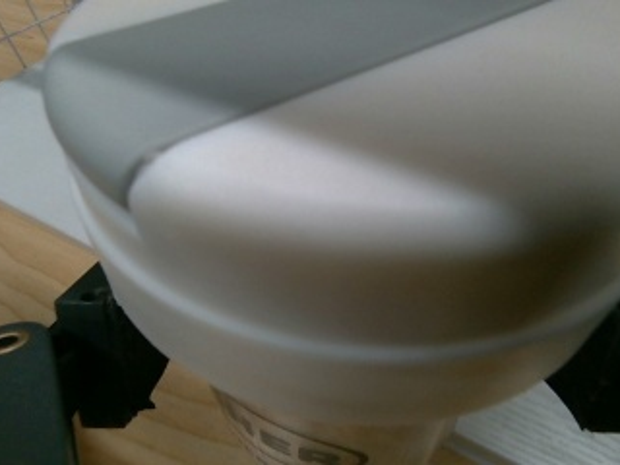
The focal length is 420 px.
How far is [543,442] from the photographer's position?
0.414 feet

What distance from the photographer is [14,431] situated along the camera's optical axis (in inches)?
1.91

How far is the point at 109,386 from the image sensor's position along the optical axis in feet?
0.241

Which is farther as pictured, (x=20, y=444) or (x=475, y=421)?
(x=475, y=421)

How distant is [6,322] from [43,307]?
0.015 metres

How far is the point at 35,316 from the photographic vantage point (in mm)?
181

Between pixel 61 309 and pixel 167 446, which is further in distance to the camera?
pixel 167 446

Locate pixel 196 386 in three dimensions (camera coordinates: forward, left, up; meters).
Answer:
(0.158, 0.043, -0.058)

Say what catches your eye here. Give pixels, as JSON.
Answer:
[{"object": "cup", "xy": [382, 194]}]

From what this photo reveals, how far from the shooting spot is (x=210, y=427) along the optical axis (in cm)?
14.9

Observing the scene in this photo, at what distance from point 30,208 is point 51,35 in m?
0.237

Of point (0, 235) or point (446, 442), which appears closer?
point (446, 442)

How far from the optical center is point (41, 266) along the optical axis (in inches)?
7.83

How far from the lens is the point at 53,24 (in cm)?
37.4

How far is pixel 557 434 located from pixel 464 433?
28 millimetres

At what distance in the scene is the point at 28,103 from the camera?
0.265 meters

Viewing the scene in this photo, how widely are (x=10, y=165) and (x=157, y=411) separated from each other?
16.5cm

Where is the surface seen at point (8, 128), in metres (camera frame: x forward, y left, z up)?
(0.248, 0.180, 0.062)
